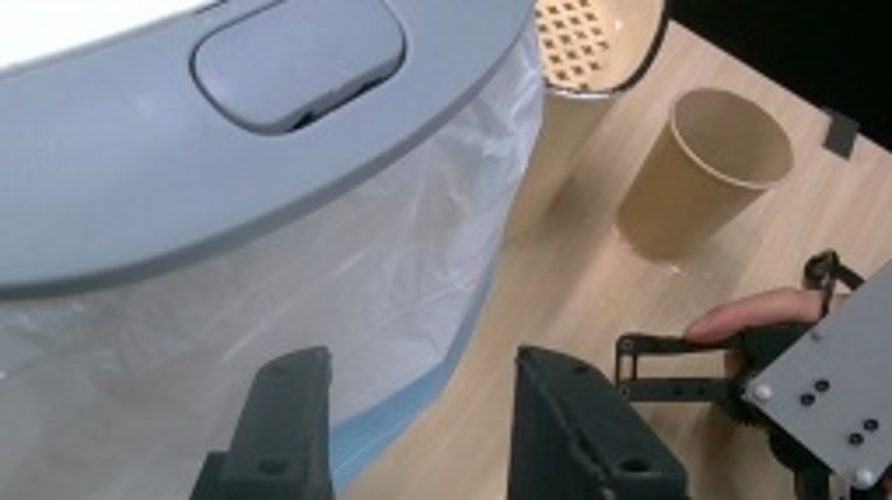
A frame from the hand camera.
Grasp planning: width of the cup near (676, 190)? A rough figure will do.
Around 6 cm.
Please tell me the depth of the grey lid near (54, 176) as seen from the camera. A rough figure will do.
Around 11 cm.
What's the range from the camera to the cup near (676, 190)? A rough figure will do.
Around 42 cm.
